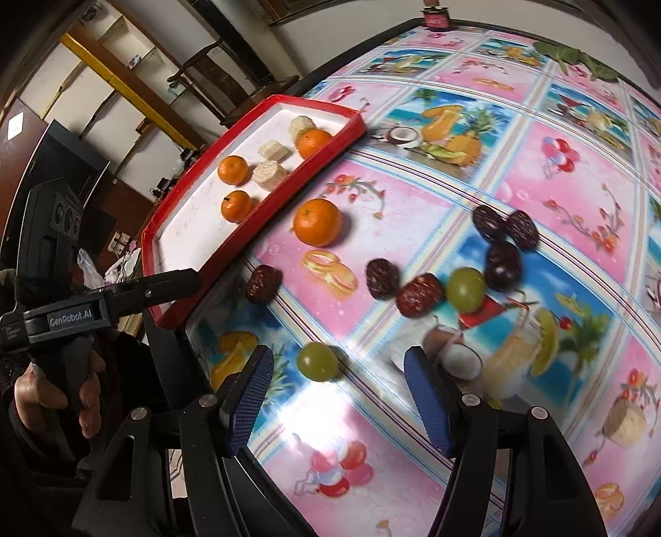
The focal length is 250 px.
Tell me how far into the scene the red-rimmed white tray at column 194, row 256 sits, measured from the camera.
About 10.4in
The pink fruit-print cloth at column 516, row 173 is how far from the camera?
About 5.9in
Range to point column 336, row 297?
About 7.0in
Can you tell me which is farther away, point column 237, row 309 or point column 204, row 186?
Point column 204, row 186
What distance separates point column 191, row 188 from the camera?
About 12.7in
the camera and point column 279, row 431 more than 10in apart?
Nope
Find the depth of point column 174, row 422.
About 2.5in
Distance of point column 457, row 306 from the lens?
About 5.1in
